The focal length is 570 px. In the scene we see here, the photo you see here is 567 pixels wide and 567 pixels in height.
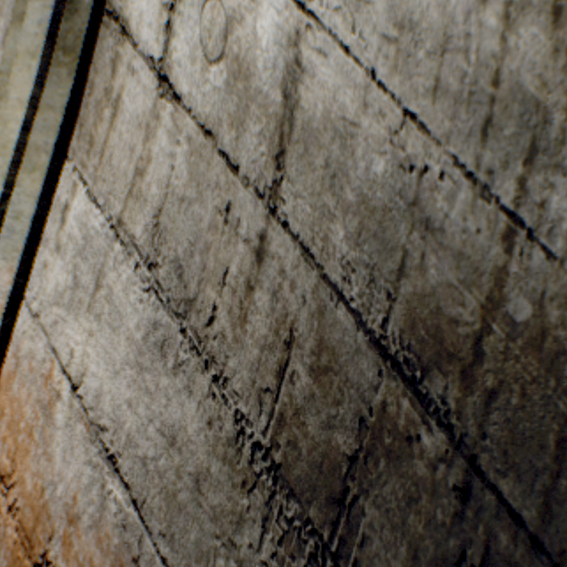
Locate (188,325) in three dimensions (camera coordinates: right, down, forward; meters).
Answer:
(-0.18, 0.09, 1.08)

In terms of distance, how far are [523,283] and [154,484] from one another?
2.34 ft

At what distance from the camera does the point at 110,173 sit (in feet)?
4.18

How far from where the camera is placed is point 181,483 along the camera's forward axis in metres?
0.98

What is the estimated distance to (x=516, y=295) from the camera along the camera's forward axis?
784 mm

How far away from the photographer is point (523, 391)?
2.50 ft

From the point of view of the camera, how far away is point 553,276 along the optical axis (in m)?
0.75

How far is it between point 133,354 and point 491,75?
2.50 feet

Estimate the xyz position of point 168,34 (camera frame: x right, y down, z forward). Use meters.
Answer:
(-0.23, -0.49, 1.26)

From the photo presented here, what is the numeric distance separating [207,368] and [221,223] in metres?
0.27

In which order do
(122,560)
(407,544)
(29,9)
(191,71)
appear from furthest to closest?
(29,9), (191,71), (122,560), (407,544)

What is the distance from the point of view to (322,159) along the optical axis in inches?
39.6

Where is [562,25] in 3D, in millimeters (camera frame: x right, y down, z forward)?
(319, -285, 725)

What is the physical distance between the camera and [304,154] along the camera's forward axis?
1027mm

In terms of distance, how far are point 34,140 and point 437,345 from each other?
40.1 inches

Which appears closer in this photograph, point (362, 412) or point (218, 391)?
point (362, 412)

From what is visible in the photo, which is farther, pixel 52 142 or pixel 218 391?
pixel 52 142

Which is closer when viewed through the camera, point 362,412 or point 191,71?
point 362,412

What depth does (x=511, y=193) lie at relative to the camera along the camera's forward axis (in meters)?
0.79

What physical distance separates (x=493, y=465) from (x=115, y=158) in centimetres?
98

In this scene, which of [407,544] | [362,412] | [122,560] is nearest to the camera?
[407,544]

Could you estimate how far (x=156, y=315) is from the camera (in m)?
1.12

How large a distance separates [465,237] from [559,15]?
0.27 meters
